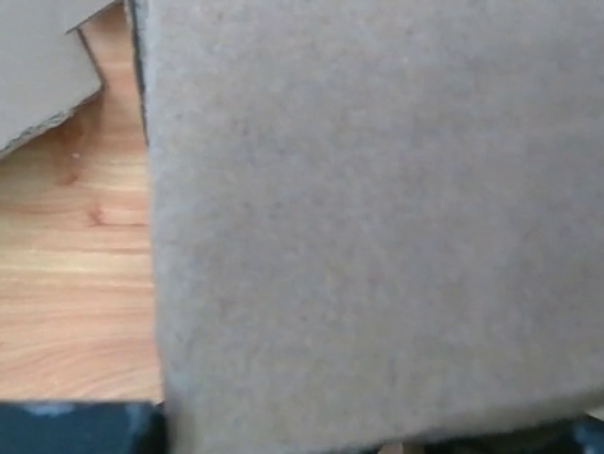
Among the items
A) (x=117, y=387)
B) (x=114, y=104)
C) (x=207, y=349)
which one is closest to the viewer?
(x=207, y=349)

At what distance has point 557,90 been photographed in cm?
7.1

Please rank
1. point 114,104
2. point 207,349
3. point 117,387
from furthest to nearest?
1. point 114,104
2. point 117,387
3. point 207,349

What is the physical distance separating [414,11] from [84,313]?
204 mm

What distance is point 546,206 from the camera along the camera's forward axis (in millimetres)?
67

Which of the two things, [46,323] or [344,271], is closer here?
[344,271]

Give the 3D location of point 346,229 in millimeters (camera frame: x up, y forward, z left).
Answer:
(0, 69, -5)

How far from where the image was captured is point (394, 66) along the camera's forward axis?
0.074 m

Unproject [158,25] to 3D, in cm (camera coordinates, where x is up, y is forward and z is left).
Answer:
(2.4, 7.9, 1.7)

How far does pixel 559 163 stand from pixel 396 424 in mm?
32

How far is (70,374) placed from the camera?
0.802 ft

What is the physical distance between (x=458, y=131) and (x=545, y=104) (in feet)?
0.034

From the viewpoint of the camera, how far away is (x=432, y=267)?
66 mm

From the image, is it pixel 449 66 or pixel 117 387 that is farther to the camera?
pixel 117 387

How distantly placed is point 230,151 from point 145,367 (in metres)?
0.182

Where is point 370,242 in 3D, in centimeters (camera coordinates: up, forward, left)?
(-0.2, 6.8, -0.7)

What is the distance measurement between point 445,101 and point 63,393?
0.692ft

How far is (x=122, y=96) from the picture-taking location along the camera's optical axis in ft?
0.875

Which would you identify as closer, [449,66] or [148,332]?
[449,66]

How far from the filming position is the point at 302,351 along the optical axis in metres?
0.065

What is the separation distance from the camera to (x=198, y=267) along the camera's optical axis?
0.069 meters

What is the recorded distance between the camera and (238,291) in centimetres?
6.8
